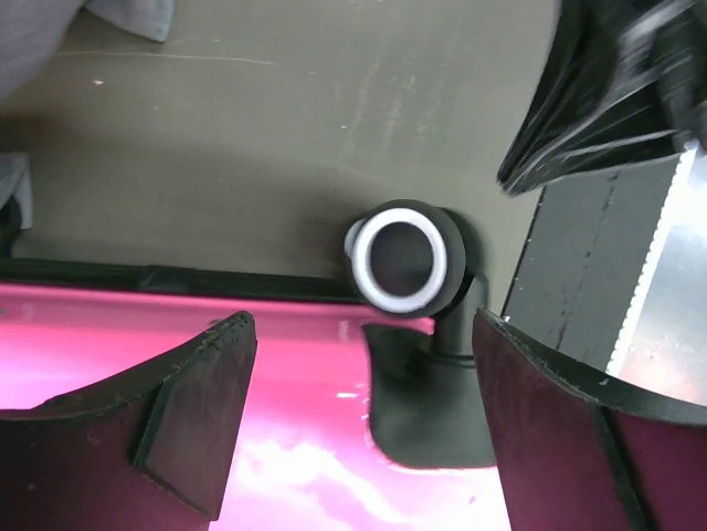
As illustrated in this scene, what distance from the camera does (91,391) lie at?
82 mm

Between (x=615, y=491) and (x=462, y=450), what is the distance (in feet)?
0.406

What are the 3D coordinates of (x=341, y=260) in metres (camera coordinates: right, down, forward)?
(-0.015, -0.005, 0.388)

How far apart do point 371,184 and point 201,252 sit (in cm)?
16.2

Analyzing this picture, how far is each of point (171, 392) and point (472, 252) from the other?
145 mm

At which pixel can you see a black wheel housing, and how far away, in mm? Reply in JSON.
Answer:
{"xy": [435, 405], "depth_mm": 181}

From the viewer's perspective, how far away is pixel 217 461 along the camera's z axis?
113 millimetres

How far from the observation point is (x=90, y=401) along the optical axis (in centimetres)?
7.5

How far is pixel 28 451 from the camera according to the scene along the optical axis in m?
0.051

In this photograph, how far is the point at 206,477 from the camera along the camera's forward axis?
105 millimetres

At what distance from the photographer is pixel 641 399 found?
7.3 cm

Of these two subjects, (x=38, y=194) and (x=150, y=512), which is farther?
(x=38, y=194)

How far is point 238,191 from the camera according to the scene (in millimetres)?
377

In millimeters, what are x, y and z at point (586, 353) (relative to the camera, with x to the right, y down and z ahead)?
(217, 83, 410)

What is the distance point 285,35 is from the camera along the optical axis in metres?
0.370

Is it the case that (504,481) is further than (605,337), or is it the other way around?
(605,337)

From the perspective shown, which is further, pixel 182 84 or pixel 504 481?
pixel 182 84

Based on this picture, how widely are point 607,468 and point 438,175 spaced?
0.344m

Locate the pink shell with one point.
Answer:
(297, 443)

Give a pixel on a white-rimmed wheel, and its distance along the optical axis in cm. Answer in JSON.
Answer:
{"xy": [398, 259], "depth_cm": 19.4}
